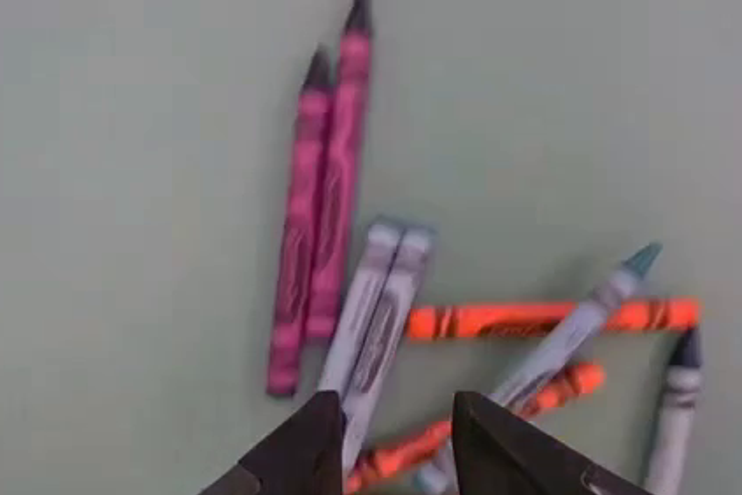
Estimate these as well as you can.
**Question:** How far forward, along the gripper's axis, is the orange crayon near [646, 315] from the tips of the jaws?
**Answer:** 49mm

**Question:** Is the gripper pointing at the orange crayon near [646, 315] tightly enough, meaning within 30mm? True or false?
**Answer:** false

